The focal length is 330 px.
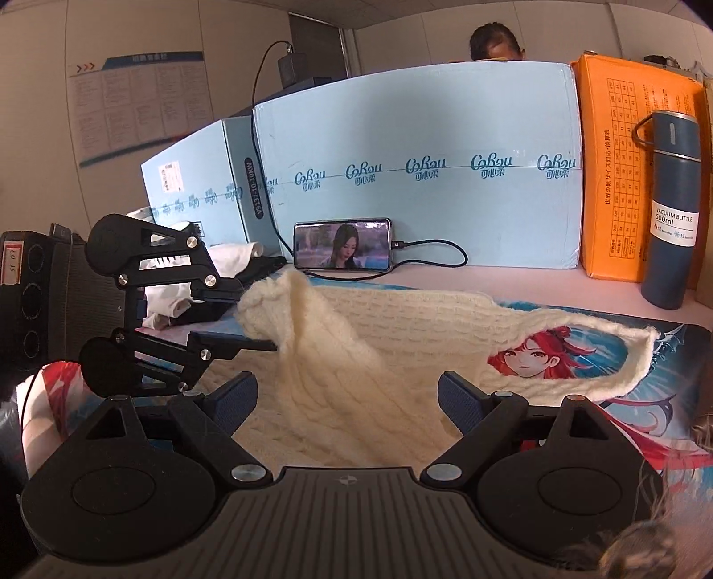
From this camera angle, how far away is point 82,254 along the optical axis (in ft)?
0.597

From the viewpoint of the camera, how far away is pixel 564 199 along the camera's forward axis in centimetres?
34.6

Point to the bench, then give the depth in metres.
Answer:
(556, 284), 0.353 metres

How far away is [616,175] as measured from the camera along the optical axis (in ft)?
0.922

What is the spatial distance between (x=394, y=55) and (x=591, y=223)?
4293 mm

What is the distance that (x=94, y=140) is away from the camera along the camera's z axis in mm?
1563

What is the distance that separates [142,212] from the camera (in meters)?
0.814

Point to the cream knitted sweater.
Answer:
(357, 356)

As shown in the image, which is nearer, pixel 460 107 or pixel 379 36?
pixel 460 107

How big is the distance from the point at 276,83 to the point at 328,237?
3149 mm

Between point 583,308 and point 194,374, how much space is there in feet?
1.223

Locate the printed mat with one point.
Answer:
(668, 356)

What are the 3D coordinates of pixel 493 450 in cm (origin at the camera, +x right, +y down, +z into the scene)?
(3.2, 3.3, 6.1)

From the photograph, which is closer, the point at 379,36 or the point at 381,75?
the point at 381,75

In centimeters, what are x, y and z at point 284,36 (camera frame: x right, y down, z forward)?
(-64.9, -278.1, 270.5)

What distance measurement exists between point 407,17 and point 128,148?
3607 mm

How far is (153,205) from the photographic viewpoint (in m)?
0.819

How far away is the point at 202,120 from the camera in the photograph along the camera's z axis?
7.404 feet

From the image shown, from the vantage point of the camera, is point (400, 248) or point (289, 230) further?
point (289, 230)

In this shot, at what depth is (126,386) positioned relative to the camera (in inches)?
7.01
